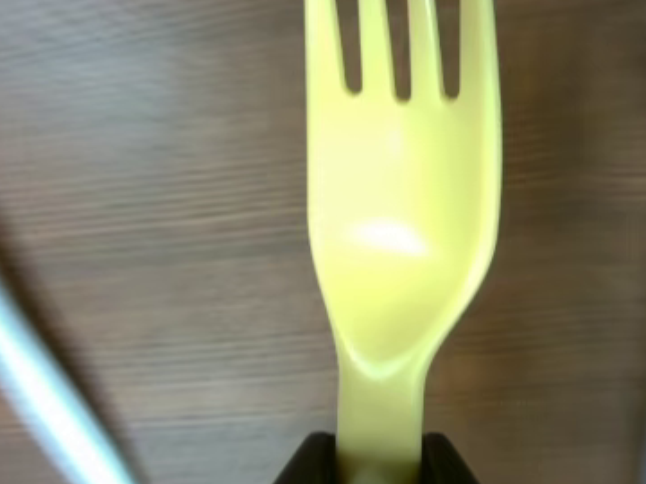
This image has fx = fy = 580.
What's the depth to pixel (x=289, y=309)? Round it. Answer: 6 in or so.
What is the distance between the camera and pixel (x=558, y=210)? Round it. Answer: About 5 in.
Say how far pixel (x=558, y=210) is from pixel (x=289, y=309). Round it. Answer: 3 in
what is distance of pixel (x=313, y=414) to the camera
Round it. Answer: The depth is 6 in.
